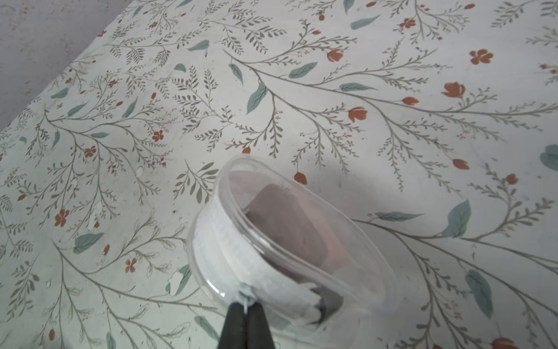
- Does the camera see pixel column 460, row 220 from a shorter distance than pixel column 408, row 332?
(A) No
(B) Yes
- (A) No
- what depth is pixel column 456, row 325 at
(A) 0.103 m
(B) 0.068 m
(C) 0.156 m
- (C) 0.156 m
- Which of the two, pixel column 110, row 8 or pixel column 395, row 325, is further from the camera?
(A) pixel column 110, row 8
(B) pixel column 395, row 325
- (A) pixel column 110, row 8
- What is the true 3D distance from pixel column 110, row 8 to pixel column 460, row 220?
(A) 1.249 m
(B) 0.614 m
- (B) 0.614 m
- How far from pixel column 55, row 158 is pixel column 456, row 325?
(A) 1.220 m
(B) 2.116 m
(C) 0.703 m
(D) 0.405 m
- (D) 0.405 m
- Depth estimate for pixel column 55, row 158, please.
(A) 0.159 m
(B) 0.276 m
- (B) 0.276 m
